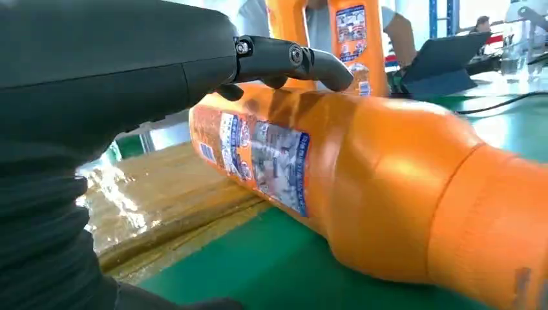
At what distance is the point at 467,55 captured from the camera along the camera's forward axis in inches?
28.12

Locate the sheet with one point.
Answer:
(168, 194)
